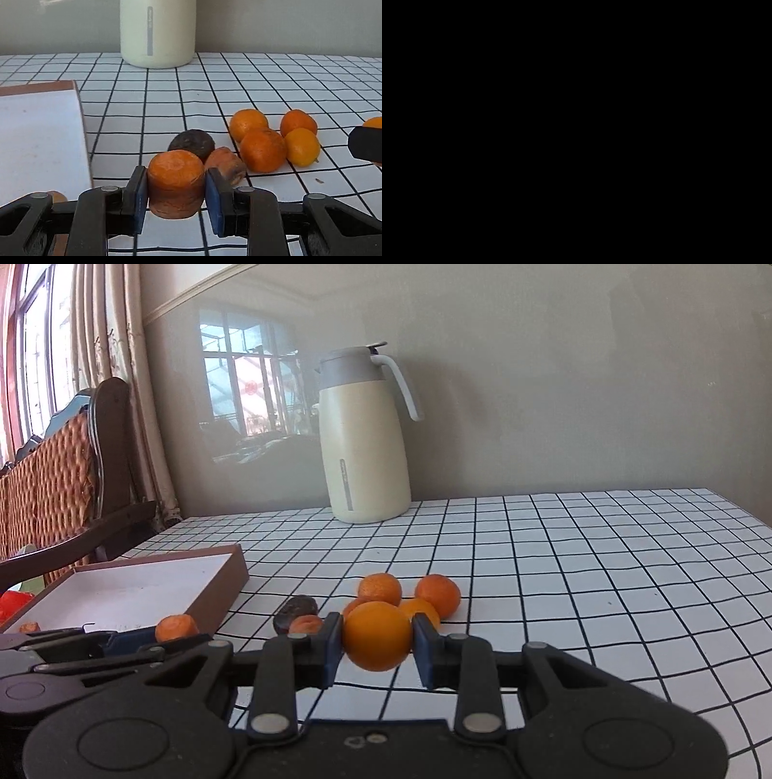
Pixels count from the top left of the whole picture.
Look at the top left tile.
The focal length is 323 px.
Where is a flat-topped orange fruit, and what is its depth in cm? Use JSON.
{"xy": [176, 184], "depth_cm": 13.5}
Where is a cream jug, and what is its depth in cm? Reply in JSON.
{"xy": [158, 7], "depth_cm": 49.4}
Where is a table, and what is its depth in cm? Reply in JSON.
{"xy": [371, 93], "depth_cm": 45.8}
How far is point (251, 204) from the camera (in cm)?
9.1
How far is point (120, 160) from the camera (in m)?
0.293
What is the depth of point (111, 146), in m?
0.313
